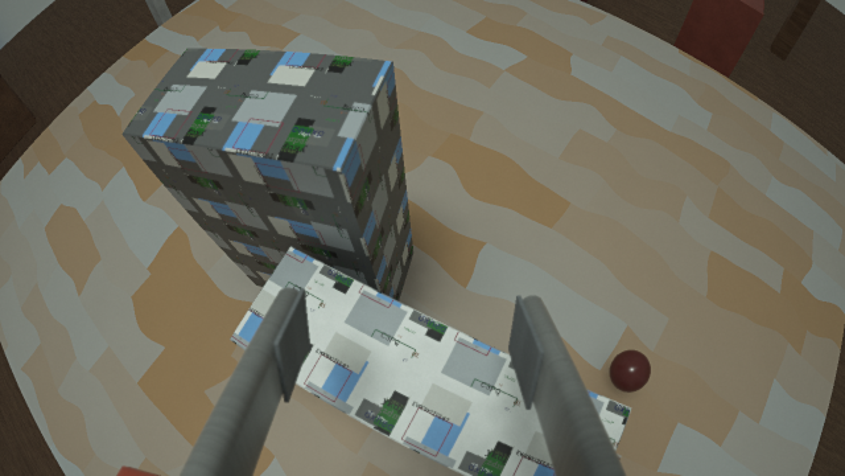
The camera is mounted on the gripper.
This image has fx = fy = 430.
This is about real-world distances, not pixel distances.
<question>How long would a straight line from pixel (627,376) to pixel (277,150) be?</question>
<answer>Approx. 328 mm.</answer>
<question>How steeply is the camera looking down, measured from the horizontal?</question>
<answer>Approx. 63°.</answer>
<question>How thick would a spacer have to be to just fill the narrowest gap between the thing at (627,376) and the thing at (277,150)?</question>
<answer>Approx. 208 mm.</answer>
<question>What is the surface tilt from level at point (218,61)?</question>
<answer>Approx. 0°.</answer>
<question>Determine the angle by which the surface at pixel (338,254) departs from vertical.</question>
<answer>Approx. 0°.</answer>
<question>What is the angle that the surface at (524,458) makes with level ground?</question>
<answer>Approx. 0°.</answer>
